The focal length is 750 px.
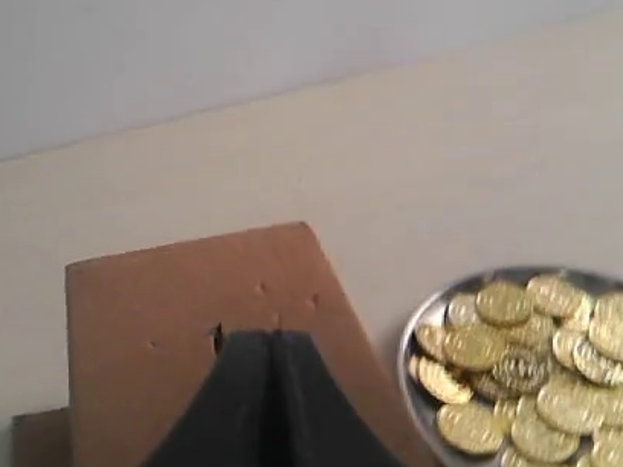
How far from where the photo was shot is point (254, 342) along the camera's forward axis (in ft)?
0.364

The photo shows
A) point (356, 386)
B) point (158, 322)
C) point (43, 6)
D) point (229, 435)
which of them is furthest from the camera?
point (43, 6)

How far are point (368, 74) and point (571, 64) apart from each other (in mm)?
209

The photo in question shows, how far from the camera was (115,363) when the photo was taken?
336 mm

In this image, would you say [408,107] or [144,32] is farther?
[408,107]

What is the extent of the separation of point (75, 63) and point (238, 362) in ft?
1.956

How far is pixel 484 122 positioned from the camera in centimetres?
70.3

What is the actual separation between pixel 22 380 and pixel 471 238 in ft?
1.076

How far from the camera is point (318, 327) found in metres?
0.352

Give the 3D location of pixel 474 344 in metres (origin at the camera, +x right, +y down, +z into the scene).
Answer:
(0.098, 0.067, 0.470)

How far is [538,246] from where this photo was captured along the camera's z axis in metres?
0.562

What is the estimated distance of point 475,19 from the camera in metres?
0.809

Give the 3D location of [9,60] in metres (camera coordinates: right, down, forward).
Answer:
(-0.253, -0.145, 0.613)

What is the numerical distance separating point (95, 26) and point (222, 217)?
20.4cm

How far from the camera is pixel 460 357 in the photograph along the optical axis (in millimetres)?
460

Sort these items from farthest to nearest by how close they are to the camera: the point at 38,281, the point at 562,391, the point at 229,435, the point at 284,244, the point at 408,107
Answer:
1. the point at 408,107
2. the point at 38,281
3. the point at 562,391
4. the point at 284,244
5. the point at 229,435

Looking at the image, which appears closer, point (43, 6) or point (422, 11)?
point (43, 6)

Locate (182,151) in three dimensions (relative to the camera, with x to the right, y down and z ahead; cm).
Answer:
(-11.7, -7.4, 67.3)

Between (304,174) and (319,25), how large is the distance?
178 millimetres

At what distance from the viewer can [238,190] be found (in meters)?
0.625

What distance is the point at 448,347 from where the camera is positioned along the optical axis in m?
0.468

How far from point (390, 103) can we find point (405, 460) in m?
0.490

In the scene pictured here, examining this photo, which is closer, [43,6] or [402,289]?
[402,289]
